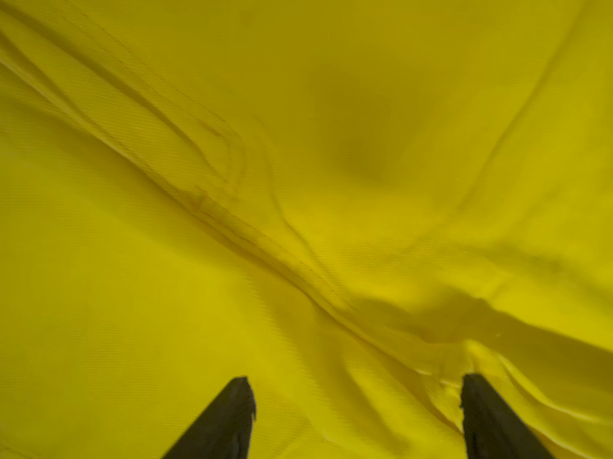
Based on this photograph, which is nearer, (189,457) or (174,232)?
(189,457)

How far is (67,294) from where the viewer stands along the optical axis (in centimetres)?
17.1

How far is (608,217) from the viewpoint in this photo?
142mm

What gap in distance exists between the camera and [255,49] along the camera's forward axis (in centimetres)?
14.3

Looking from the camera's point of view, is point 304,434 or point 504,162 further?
point 304,434

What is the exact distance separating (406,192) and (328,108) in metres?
0.053

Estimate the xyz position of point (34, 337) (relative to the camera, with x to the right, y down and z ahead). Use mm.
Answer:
(-132, 49, 178)

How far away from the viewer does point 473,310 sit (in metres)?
0.156

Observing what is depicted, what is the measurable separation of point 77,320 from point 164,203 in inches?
2.89

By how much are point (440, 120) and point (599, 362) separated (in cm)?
14.8

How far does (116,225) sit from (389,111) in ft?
0.447

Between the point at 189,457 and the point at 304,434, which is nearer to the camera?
the point at 189,457

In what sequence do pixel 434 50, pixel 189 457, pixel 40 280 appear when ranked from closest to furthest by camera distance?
pixel 189 457 < pixel 434 50 < pixel 40 280

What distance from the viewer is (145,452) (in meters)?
0.186

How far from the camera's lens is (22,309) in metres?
0.175

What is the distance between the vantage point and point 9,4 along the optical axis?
14.8cm

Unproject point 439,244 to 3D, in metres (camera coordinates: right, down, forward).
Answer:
(0.067, 0.007, 0.153)

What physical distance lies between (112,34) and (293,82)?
79mm

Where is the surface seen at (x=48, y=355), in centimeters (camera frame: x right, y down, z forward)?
(-12.6, 5.8, 17.9)

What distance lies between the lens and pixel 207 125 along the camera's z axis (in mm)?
149

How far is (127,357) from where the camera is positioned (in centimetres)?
17.6

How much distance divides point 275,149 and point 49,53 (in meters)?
0.101

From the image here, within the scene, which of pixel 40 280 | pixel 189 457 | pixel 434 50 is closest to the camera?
pixel 189 457
